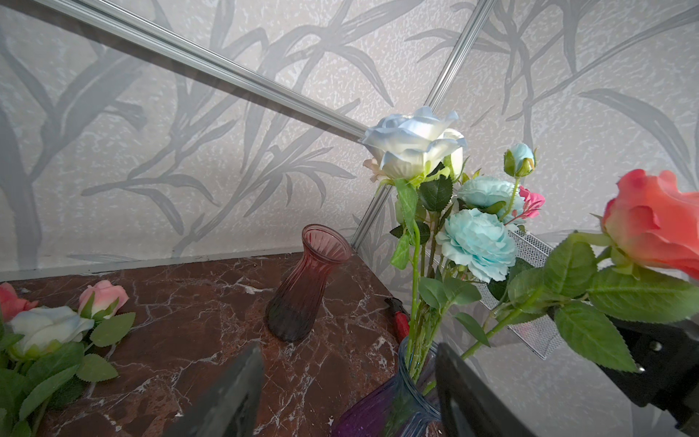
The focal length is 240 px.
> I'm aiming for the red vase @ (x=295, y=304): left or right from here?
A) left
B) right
A) left
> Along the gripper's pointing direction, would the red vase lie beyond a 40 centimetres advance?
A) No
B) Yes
A) No
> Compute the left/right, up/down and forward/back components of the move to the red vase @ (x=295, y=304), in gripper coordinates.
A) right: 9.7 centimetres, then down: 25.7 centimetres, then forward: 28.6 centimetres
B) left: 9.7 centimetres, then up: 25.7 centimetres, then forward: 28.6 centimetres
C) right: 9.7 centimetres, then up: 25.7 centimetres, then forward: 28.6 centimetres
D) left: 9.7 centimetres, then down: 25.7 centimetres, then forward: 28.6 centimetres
D) left: 9.7 centimetres, then down: 25.7 centimetres, then forward: 28.6 centimetres
